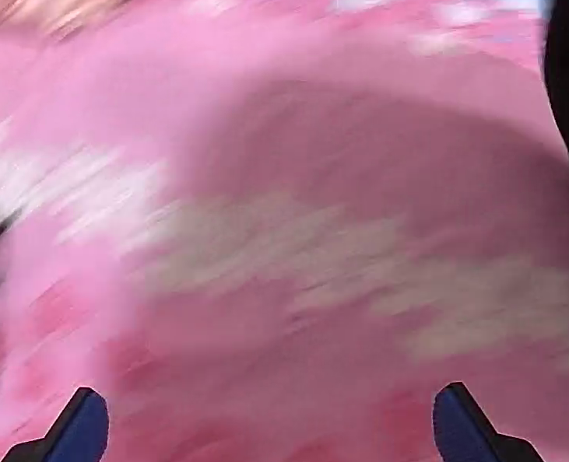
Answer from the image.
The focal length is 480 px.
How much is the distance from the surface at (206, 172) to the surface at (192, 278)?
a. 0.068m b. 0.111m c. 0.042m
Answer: a. 0.068m
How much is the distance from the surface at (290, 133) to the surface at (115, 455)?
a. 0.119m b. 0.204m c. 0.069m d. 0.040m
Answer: b. 0.204m
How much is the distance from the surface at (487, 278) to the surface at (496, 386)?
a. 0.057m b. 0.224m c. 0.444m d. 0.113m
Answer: a. 0.057m
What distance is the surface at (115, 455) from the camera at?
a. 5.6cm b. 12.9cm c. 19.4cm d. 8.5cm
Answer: c. 19.4cm
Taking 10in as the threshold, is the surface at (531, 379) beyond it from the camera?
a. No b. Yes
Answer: a. No
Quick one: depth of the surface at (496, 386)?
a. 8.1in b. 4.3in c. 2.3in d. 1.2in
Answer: a. 8.1in
